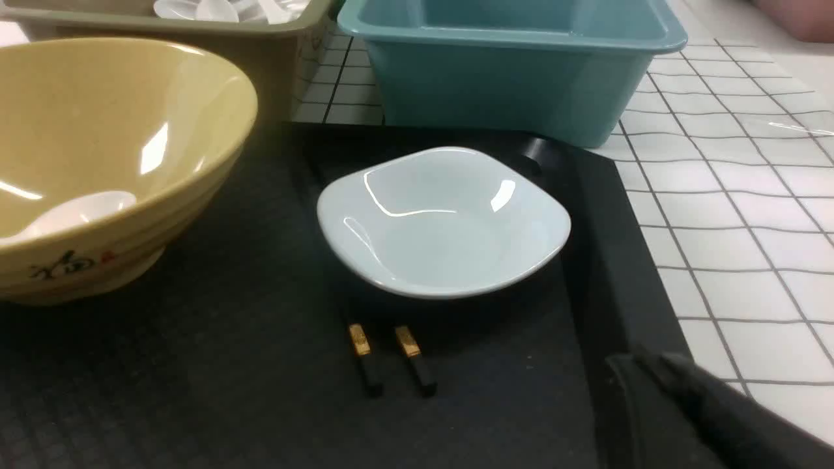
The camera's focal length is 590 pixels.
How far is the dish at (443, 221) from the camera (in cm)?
35.0
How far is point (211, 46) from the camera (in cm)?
40.9
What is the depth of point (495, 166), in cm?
37.7
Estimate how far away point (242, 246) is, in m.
0.361
